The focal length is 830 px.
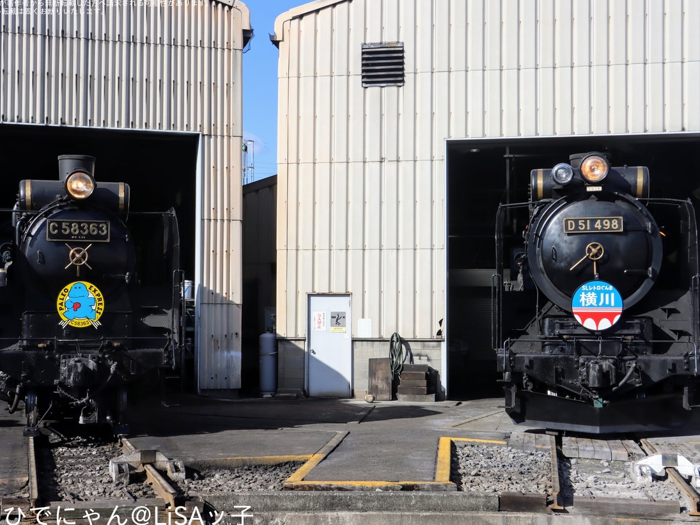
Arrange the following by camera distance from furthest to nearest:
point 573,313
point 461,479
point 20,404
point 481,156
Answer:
point 481,156, point 20,404, point 573,313, point 461,479

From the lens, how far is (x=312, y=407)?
12815 mm

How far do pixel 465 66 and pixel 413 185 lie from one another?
218 cm

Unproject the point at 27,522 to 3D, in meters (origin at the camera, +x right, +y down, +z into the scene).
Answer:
(-2.23, 1.80, 5.68)

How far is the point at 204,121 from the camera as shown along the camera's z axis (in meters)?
14.0

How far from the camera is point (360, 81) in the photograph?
46.7 ft

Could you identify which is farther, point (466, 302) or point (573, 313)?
point (466, 302)

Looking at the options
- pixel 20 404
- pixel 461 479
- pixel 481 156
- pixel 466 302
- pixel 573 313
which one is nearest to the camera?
pixel 461 479

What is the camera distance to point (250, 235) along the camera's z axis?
1796 centimetres

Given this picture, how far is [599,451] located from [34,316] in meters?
6.18

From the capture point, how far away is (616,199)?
31.8 feet

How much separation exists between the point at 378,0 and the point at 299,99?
7.13 feet

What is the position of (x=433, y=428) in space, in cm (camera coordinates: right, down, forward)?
(105, 208, 1040)

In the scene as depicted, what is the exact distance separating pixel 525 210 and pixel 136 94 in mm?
8201

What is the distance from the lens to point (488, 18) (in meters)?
13.9

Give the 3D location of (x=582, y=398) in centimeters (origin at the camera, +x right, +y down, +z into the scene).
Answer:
(263, 154, 942)

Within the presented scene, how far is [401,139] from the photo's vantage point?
14140 mm

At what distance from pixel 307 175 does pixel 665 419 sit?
23.5 ft

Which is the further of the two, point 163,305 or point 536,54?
point 536,54

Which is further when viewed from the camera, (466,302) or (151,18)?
(466,302)

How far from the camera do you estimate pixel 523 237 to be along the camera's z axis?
34.3ft

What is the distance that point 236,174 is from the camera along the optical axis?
14.2m

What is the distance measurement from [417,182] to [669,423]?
598 cm
